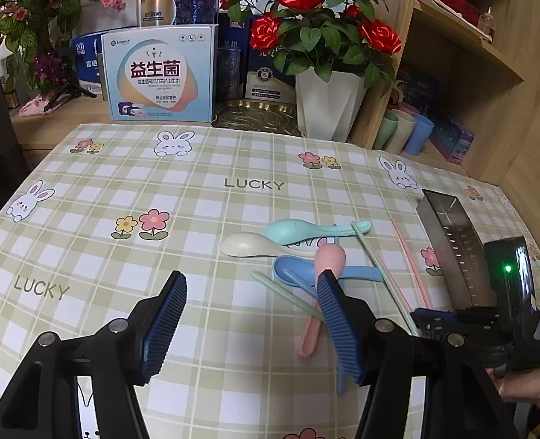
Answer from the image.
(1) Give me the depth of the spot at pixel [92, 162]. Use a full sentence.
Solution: The spot at pixel [92, 162] lies at roughly 39.1 centimeters from the camera.
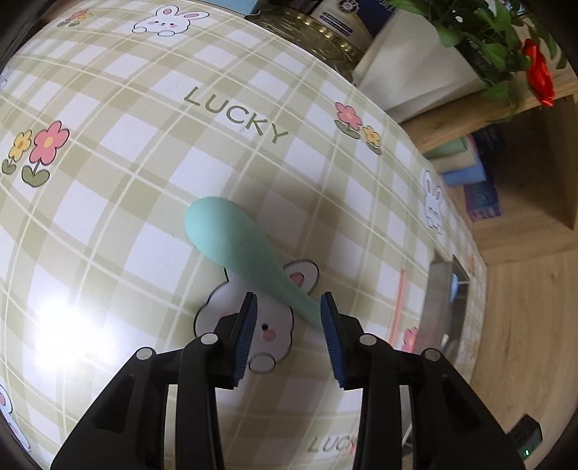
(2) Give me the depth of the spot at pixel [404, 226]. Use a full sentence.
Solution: The spot at pixel [404, 226] lies at roughly 24.2 centimeters from the camera.
